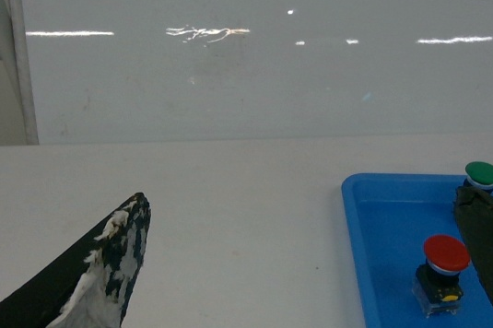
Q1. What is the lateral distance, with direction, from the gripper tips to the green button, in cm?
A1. right: 23.0 cm

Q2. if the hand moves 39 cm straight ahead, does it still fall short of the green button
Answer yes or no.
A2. no

